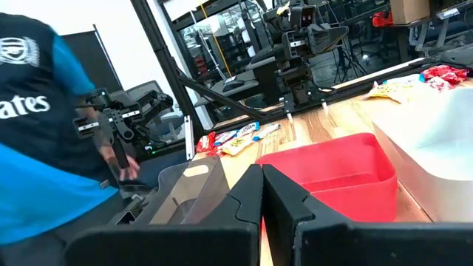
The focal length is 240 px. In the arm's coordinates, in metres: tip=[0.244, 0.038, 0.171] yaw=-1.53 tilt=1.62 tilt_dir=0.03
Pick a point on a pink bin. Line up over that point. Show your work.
Pink bin: at (332, 174)
Where the gripper would land: below the picture
Gap right in the picture ≈ 0.084 m
Gap up in the picture ≈ 0.254 m
Picture right, in the arm's axes = (cos(yaw), sin(yaw)) = (cos(-1.53), sin(-1.53)) = (0.041, -0.999)
Picture up, in the arm's axes = (-sin(yaw), cos(yaw)) = (0.999, 0.041)
Move = gap right × picture right + gap up × picture up = 0.084 × (0.041, -0.999) + 0.254 × (0.999, 0.041) = (0.257, -0.074) m
Target = tip + move = (0.244, 0.038) + (0.257, -0.074) = (0.501, -0.036) m
Length of the move = √(0.257² + (-0.074)²) = 0.267 m
Lined up before the move (within 0.02 m)? 0.267 ≥ 0.02, so no
